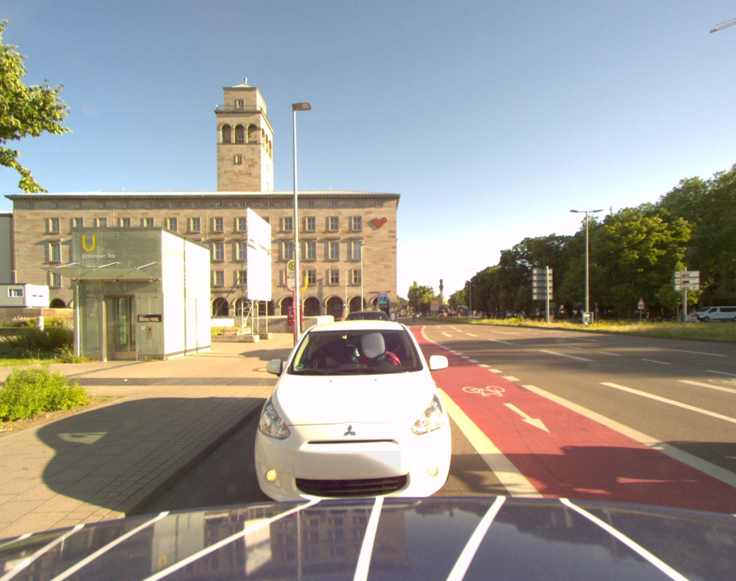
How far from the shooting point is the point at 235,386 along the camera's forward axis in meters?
7.92

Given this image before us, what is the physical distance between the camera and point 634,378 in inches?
312

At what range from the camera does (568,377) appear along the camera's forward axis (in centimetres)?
836

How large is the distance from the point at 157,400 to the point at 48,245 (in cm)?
6838

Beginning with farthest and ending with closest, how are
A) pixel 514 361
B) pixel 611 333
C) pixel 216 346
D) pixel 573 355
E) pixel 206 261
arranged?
pixel 611 333 → pixel 216 346 → pixel 206 261 → pixel 573 355 → pixel 514 361

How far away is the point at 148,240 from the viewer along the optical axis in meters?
11.6

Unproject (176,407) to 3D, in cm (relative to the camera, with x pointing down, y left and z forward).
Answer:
(206, 336, 629)

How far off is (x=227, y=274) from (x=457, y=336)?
44.1 meters

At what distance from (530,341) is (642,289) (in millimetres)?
48080

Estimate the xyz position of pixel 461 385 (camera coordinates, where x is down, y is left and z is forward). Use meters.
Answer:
(2.17, -2.14, 7.92)

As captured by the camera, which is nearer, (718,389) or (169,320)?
(718,389)

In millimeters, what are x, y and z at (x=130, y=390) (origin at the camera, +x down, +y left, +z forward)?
(2129, 5008, 7647)

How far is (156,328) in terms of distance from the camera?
11.5 metres

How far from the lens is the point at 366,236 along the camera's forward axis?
186ft

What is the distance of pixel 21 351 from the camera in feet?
44.7

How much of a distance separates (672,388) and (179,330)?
13.7 m

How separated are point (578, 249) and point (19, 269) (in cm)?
9579

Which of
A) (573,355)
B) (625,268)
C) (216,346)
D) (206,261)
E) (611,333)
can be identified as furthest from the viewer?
(625,268)

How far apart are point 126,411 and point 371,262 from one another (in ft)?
168

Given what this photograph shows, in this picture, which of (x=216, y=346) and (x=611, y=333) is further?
(x=611, y=333)

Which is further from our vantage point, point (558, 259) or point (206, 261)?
point (558, 259)

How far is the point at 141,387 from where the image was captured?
25.7 ft

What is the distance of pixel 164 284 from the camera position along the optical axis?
1177cm
